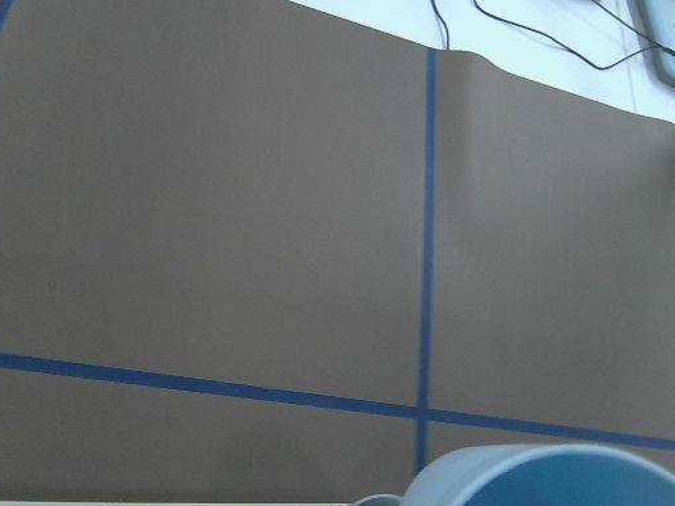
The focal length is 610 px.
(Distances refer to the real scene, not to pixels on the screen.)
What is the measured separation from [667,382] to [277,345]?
405 millimetres

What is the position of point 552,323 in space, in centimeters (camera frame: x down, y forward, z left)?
(6.8, 58.4, -20.8)

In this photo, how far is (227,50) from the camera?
0.58m

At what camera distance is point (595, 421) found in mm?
558

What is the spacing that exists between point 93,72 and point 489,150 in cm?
38.9

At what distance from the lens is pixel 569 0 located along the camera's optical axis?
3.177 feet

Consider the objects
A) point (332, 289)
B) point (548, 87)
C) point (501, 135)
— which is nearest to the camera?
point (332, 289)

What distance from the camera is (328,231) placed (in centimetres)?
54.0

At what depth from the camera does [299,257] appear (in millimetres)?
520

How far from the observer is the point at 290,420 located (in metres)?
0.47

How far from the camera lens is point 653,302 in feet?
2.10

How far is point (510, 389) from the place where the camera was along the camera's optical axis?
21.28 inches

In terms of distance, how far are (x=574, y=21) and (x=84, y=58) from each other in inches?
29.79

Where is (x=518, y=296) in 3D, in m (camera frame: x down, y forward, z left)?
(0.042, 0.582, -0.174)

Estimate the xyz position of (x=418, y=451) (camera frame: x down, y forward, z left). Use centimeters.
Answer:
(16.0, 49.0, -6.6)

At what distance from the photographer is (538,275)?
0.60 meters

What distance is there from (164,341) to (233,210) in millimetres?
125

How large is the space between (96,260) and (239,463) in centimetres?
18.4

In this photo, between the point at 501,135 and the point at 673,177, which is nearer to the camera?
the point at 501,135

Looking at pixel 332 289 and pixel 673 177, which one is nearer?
pixel 332 289

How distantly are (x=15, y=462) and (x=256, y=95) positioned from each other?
355 mm

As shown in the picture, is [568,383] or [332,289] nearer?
[332,289]

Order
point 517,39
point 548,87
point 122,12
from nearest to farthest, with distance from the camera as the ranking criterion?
point 122,12 → point 548,87 → point 517,39
